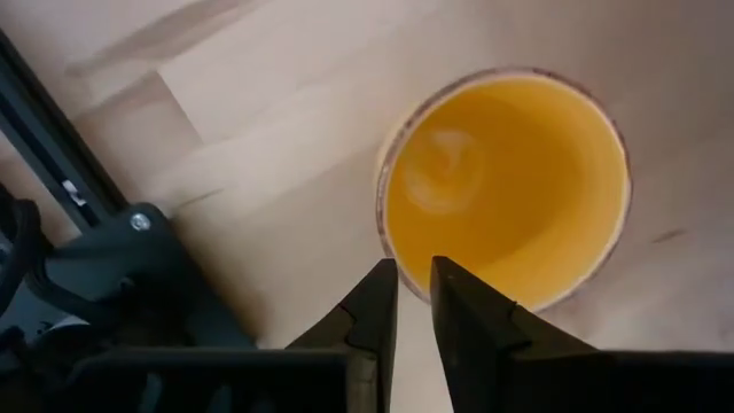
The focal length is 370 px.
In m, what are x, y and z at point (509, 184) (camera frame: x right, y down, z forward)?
(0.069, -0.013, 0.183)

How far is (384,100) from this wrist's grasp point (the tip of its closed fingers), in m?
0.127

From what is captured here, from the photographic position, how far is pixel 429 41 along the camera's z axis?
202mm

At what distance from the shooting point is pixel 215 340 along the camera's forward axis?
8.65 inches

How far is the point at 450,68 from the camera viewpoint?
0.205 m

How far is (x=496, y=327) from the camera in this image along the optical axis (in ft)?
0.209

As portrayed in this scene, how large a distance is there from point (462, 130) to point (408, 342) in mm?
142

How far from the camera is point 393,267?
0.307 ft

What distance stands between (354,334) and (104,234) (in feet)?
0.645

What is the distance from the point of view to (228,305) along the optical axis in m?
0.226

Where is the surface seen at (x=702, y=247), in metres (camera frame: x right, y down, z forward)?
(0.217, 0.024, 0.240)

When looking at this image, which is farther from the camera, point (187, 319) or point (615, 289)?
point (615, 289)

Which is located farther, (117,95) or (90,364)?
(117,95)

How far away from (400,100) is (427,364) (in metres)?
0.174

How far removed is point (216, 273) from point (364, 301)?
0.182 metres

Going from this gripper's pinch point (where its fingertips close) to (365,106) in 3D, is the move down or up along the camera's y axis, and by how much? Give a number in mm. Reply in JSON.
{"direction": "up", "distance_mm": 78}

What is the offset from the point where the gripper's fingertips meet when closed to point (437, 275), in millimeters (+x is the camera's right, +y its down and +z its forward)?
(6, -3, -20)

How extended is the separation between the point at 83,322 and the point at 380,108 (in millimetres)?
184

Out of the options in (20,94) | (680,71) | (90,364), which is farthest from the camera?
(680,71)

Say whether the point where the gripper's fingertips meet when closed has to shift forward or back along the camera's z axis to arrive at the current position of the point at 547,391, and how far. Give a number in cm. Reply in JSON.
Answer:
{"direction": "back", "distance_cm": 6.7}

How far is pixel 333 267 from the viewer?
0.232m

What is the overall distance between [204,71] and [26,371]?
0.506 feet

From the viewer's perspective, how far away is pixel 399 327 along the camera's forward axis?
0.803 ft

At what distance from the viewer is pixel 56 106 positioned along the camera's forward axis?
7.83 inches

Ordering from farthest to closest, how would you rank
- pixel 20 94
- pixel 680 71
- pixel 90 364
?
pixel 680 71 → pixel 20 94 → pixel 90 364

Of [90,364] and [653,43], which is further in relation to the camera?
[653,43]

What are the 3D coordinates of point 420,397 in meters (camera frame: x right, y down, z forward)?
(0.035, 0.131, 0.260)
